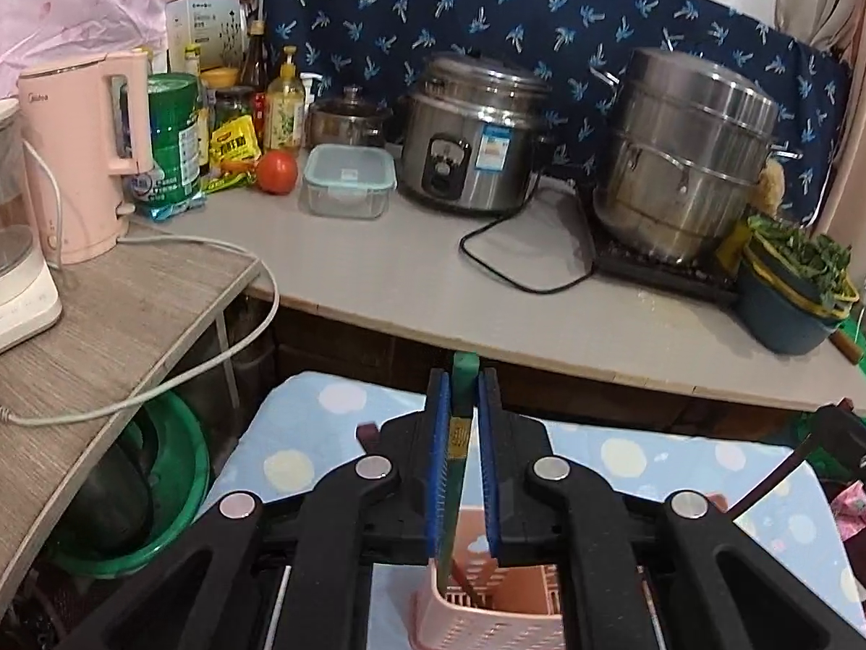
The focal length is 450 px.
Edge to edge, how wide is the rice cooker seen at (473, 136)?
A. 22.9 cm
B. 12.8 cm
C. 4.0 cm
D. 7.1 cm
A
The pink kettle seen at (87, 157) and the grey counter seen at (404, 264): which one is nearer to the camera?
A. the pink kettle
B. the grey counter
A
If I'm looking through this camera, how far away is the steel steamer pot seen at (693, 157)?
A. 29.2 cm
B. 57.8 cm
B
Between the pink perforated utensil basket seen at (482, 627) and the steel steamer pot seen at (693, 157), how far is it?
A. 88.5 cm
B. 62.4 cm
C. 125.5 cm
B
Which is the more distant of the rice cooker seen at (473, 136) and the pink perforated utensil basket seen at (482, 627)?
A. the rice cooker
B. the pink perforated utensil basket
A
